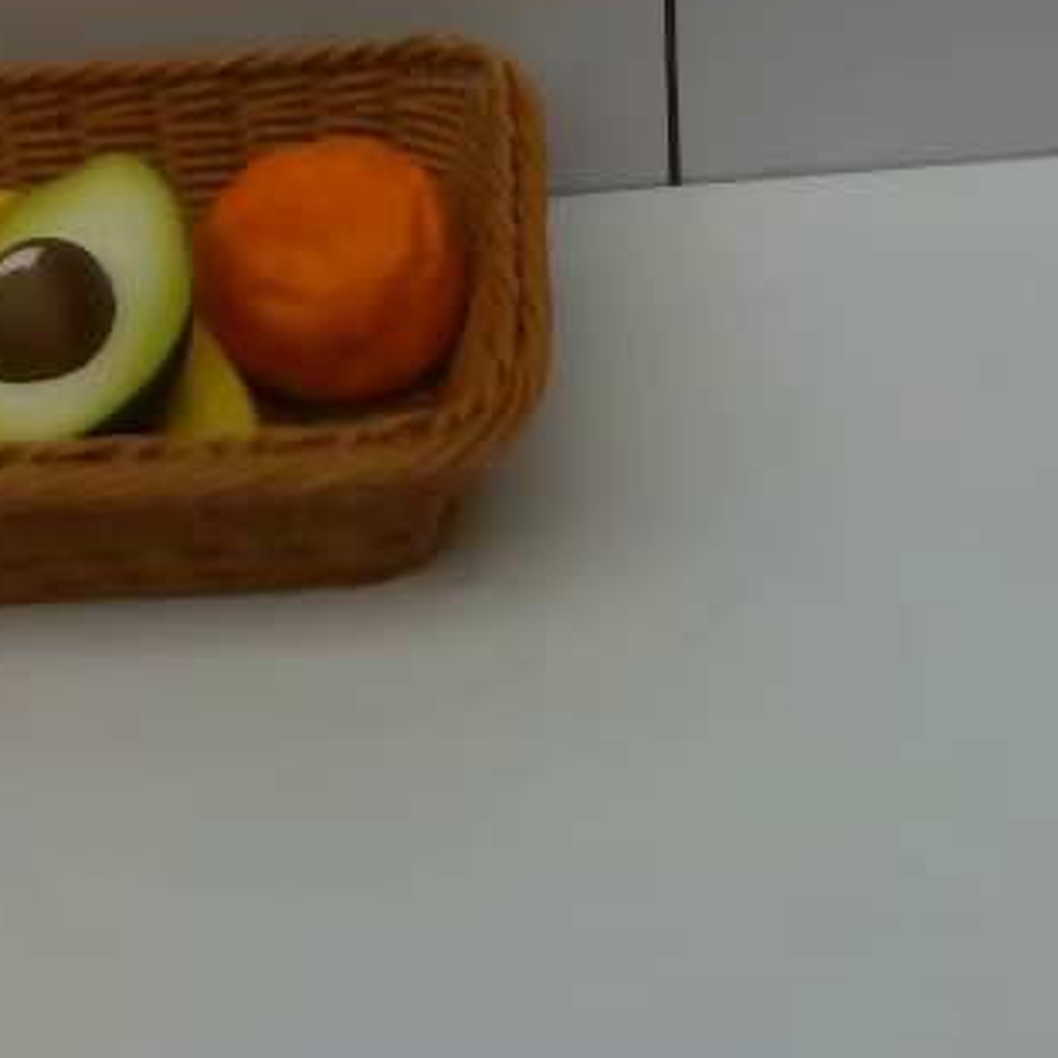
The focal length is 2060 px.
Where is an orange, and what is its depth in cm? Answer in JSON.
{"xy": [327, 259], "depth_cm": 55.4}
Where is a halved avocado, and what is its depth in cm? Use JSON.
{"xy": [66, 317], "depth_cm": 51.0}
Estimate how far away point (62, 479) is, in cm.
49.4
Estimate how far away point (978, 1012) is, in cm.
45.9
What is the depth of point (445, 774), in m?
0.512
